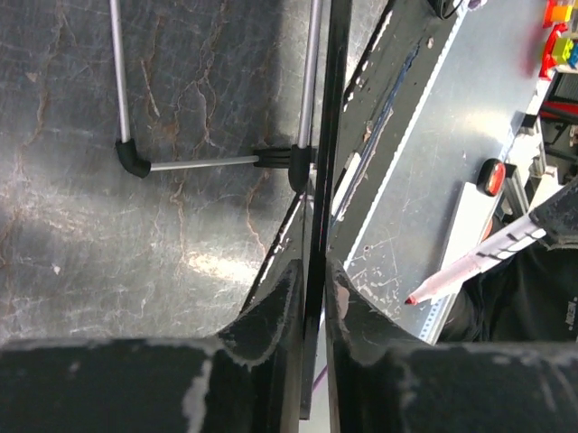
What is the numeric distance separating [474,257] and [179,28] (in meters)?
0.212

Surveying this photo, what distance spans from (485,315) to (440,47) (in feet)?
2.709

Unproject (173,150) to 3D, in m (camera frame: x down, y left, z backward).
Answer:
(-0.044, 0.075, -0.263)

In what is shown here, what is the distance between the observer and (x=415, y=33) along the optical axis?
41.0cm

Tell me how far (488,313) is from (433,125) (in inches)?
29.18

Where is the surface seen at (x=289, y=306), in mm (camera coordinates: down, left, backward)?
(22, 0, -97)

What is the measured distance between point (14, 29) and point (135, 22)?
0.189 ft

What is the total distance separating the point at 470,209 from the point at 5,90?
2.111 feet

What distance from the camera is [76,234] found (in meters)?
0.238

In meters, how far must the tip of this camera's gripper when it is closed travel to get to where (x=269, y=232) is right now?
0.204

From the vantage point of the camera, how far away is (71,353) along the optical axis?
3.5 cm

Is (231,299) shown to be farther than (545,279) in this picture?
No

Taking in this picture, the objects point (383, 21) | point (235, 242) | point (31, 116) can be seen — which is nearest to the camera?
point (31, 116)

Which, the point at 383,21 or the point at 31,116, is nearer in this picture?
the point at 31,116

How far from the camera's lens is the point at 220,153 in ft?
0.950

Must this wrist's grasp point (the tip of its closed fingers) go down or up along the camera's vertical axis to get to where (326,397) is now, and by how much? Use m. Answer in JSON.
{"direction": "down", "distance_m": 0.218}

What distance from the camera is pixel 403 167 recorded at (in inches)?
18.72

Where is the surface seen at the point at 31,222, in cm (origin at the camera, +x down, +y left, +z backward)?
(0.3, 13.9, -22.0)

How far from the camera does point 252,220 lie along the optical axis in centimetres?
33.1

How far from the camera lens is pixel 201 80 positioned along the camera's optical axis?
26.2 cm

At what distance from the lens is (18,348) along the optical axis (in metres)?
0.036

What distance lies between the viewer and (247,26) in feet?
0.891

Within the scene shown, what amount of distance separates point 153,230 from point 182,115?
79mm

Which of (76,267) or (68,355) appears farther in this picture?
(76,267)

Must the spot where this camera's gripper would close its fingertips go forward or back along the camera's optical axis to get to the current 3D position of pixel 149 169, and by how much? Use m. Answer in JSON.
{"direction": "forward", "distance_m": 0.100}

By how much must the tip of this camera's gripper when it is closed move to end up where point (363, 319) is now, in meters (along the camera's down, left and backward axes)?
(0.004, -0.007, 0.062)

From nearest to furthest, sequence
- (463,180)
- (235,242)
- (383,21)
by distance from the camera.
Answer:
(235,242), (383,21), (463,180)
